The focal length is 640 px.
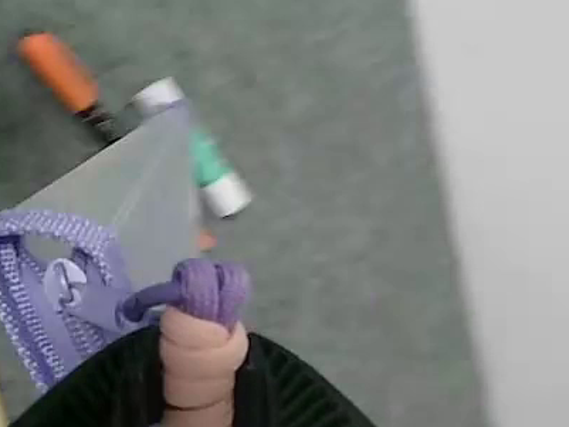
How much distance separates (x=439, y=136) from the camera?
50.8 centimetres

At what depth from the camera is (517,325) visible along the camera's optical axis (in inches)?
19.06

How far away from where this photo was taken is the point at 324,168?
0.428 meters

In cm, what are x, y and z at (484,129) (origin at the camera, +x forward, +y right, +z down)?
(47.9, 14.5, -6.0)

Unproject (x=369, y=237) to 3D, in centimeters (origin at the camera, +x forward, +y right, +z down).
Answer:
(45.0, 5.9, 1.7)

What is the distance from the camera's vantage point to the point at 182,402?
11.3cm

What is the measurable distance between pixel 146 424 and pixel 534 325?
16.56 inches

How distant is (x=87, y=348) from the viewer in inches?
5.81

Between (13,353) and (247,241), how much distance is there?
0.484 ft

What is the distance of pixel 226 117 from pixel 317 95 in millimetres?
77

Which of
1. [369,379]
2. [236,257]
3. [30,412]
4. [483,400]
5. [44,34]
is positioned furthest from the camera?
[483,400]

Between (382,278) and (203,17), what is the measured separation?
0.695 ft

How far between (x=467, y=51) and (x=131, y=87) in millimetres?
259

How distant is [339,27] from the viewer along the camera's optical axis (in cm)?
45.0

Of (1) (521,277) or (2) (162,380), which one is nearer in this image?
(2) (162,380)

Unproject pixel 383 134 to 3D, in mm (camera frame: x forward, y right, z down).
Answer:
(469, 71, -57)

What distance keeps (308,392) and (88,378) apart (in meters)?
0.038

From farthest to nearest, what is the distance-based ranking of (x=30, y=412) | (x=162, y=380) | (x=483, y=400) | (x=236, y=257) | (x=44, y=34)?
(x=483, y=400), (x=236, y=257), (x=44, y=34), (x=162, y=380), (x=30, y=412)

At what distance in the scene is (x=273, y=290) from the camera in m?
0.392

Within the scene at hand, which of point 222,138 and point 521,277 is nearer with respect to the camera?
point 222,138

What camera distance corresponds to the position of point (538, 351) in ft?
1.557

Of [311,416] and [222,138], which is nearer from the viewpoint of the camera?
[311,416]

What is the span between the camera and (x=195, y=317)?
0.380 ft
